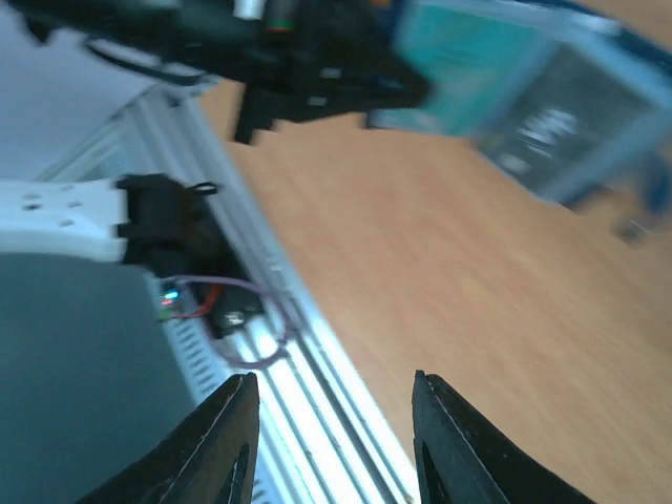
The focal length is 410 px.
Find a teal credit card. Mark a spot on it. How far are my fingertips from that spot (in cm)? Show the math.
Where the fingertips would meet: at (335, 395), depth: about 9.5 cm
Teal credit card: at (469, 46), depth: about 20.1 cm
Ahead = object depth - fingertip depth = 20.1 - 9.5 = 10.6 cm
Right of the fingertips: about 6.6 cm
Down from the fingertips: about -13.3 cm
Straight-line distance = sqrt(ahead^2 + right^2 + down^2) = sqrt(10.6^2 + 6.6^2 + (-13.3)^2) = 18.2 cm
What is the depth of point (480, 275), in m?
0.41
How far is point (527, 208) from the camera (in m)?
0.41
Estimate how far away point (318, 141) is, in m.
0.51
